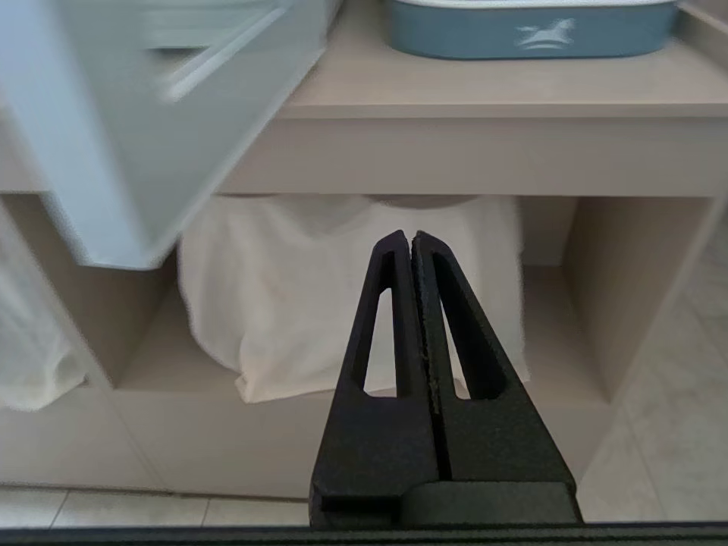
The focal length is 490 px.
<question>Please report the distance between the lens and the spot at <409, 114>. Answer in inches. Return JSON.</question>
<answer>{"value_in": 18.5}</answer>
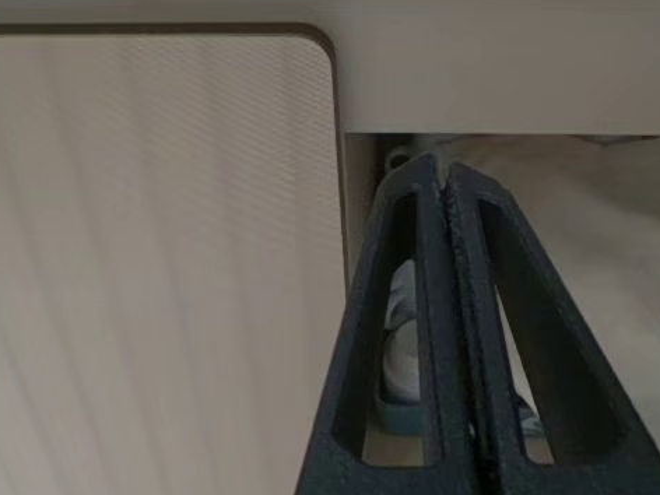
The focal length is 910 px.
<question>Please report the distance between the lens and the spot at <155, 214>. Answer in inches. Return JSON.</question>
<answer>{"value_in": 22.3}</answer>
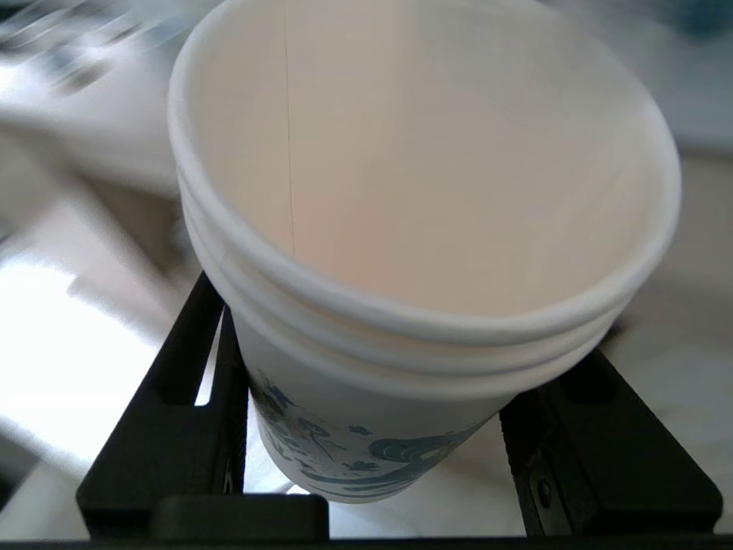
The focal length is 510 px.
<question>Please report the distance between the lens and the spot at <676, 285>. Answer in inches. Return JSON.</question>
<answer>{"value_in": 16.6}</answer>
